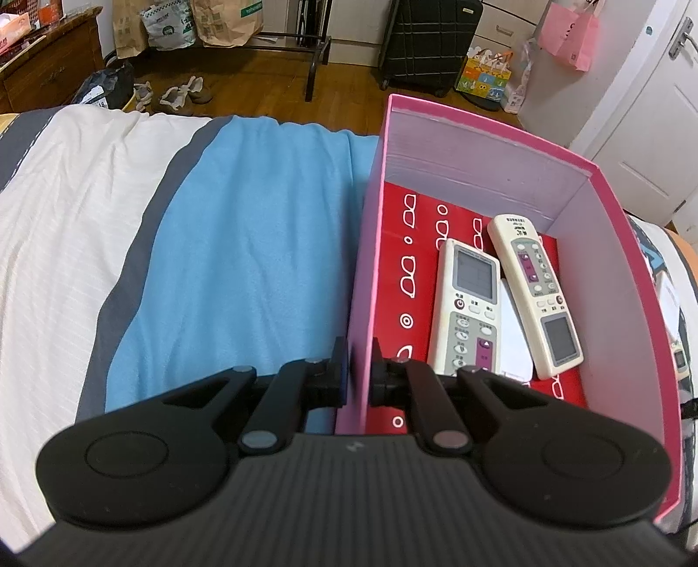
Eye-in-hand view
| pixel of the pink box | (609, 244) |
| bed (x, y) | (244, 244) |
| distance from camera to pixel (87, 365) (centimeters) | 17.6 |
